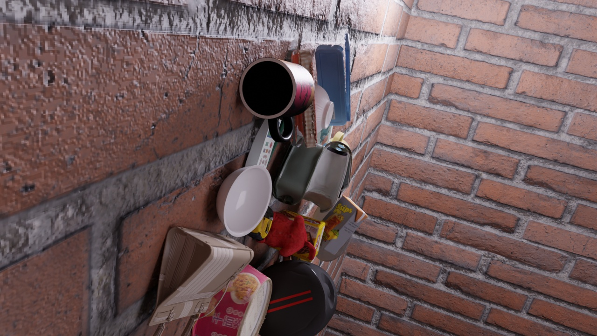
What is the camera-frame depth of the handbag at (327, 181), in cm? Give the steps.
Opposite edges: (346, 144), (320, 210)
Actual size across the view ≈ 16.7 cm
Apparent size = √((346 − 320)² + (210 − 144)²) = 71 px
Focal length ≈ 430 px
Depth = focal length × actual size ÷ apparent size = 430 × 16.7 ÷ 71 = 101.1 cm
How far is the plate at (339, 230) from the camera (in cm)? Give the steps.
Opposite edges: (341, 197), (332, 260)
Actual size across the view ≈ 16.6 cm
Apparent size = √((341 − 332)² + (260 − 197)²) = 64 px
Depth = focal length × actual size ÷ apparent size = 430 × 16.6 ÷ 64 = 111.5 cm
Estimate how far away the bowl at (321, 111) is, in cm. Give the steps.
Opposite edges: (315, 84), (321, 130)
Actual size across the view ≈ 9.9 cm
Apparent size = √((321 − 315)² + (130 − 84)²) = 46 px
Depth = focal length × actual size ÷ apparent size = 430 × 9.9 ÷ 46 = 92.5 cm
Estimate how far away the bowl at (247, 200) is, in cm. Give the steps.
Opposite edges: (243, 167), (242, 236)
Actual size across the view ≈ 10.3 cm
Apparent size = √((243 − 242)² + (236 − 167)²) = 69 px
Depth = focal length × actual size ÷ apparent size = 430 × 10.3 ÷ 69 = 64.2 cm
